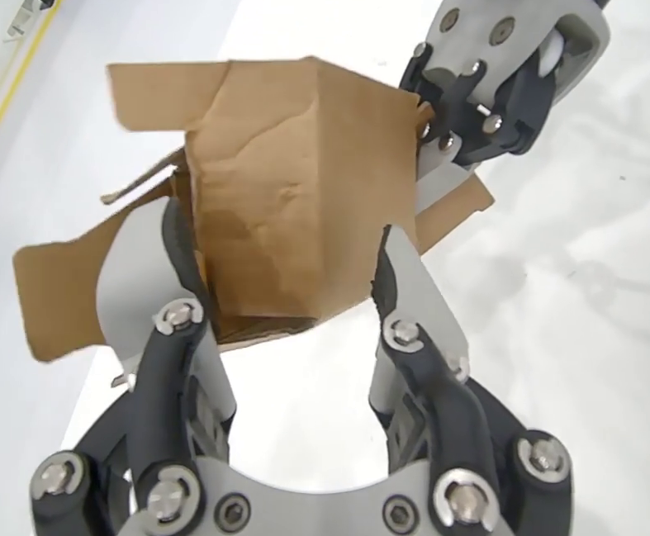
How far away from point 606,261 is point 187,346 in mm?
303

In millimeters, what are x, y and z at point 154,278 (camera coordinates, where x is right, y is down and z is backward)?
(-41, 3, -93)

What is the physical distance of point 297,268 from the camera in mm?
125

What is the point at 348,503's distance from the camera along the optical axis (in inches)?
2.49

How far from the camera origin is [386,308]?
103 mm

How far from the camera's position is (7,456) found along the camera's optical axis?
1.394 m

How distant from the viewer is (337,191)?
12.9 cm

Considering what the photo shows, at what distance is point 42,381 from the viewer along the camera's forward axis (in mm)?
1411

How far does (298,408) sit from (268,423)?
3.1cm

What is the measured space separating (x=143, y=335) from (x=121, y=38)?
2.209 metres

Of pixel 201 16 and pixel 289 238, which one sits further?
pixel 201 16

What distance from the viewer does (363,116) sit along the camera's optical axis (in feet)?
0.460

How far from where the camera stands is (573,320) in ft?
0.926

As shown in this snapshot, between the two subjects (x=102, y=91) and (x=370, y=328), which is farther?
(x=102, y=91)

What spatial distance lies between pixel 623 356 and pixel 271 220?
0.270 m

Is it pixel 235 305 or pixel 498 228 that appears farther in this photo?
pixel 498 228

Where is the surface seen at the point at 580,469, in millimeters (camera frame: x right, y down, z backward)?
(165, 130, -261)
